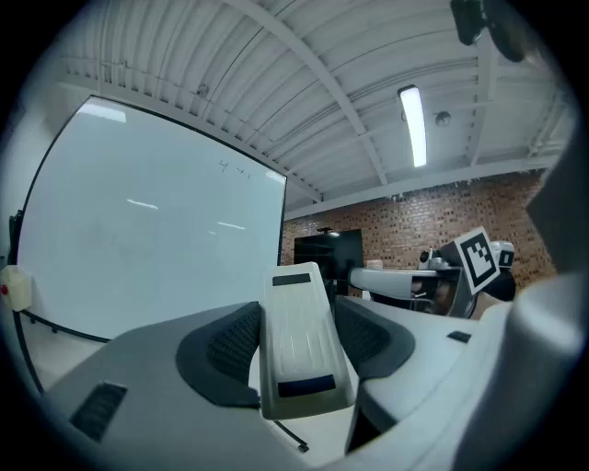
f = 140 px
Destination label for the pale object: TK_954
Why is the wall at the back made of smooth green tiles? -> It isn't; it's brown brick.
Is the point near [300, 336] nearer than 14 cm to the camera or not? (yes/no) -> Yes.
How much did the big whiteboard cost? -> Can't tell from the photo.
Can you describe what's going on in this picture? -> A gripper with dark textured pads is holding a pale, elongated object with dark strips near its ends. Around it is a room with a large whiteboard on the left, a dark screen and a brick wall at the back, and a white ribbed ceiling. Some equipment with a black-and-white square marker stands on the right.
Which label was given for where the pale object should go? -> The pale object should go to the place labelled TK_954.
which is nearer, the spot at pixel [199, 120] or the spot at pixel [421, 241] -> The spot at pixel [199, 120].
